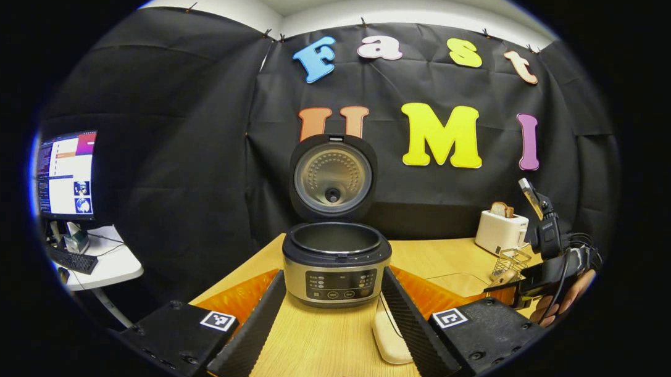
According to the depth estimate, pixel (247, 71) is 82.0 cm from the camera.
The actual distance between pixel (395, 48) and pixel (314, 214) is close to 94.9 cm.
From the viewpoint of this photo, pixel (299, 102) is 86.3 cm away.
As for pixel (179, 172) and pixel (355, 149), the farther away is pixel (179, 172).
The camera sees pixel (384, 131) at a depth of 74.8 cm.
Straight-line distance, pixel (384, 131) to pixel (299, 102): 45.3 cm.
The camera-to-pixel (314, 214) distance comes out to 49.5 cm.
